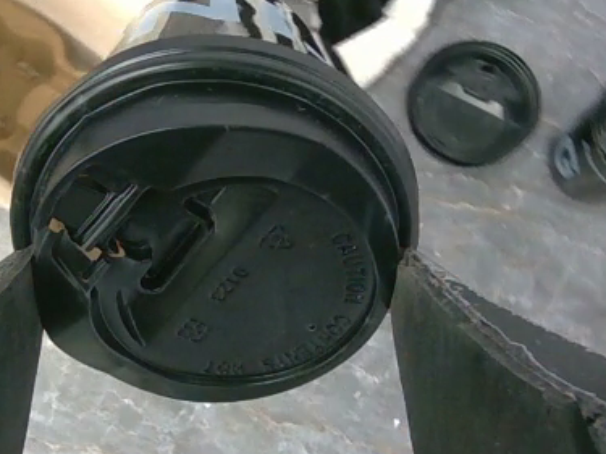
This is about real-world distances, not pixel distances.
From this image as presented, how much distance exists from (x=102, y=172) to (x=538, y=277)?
46.9cm

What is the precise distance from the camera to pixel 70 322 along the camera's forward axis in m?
0.142

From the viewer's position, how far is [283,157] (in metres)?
0.129

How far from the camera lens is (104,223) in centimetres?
13.0

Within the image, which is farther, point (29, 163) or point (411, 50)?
point (411, 50)

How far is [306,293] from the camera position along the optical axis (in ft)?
0.490

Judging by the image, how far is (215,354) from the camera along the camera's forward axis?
0.509 feet

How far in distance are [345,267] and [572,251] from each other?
17.55 inches

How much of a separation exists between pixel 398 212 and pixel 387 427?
39.1cm

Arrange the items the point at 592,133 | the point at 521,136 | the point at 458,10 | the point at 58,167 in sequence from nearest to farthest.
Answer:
the point at 58,167, the point at 592,133, the point at 521,136, the point at 458,10

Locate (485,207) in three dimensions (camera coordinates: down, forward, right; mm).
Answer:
(-15, 544, 136)

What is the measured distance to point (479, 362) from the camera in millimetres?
101

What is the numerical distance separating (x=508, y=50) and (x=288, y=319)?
424mm

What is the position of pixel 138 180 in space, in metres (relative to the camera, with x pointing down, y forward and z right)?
(-0.009, 0.127, -0.031)

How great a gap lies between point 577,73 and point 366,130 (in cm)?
49.0

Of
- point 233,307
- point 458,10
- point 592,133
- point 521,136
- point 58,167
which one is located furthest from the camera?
point 458,10

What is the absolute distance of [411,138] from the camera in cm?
54.0

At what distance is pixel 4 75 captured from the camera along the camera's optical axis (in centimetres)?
45.6

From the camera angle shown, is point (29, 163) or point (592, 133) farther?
point (592, 133)

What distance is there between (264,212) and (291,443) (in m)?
0.393

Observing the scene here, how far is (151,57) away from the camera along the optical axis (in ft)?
0.420

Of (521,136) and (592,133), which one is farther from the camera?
(521,136)

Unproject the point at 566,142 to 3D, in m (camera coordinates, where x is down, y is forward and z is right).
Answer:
(-0.060, 0.510, 0.183)
